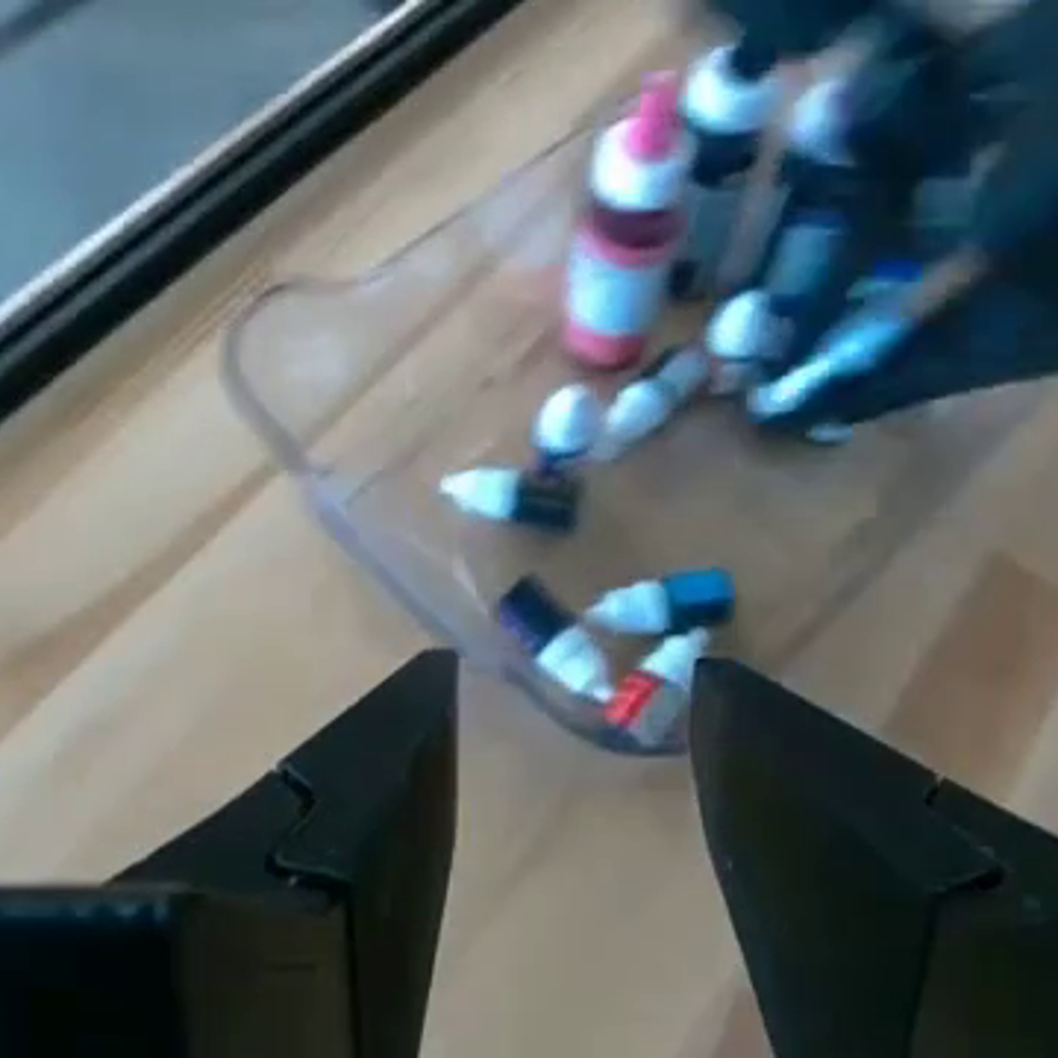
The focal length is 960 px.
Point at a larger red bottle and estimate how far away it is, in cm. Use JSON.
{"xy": [633, 224], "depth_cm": 31.3}
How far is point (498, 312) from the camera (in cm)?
39.2
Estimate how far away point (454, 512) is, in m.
0.350
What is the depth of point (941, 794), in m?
0.072
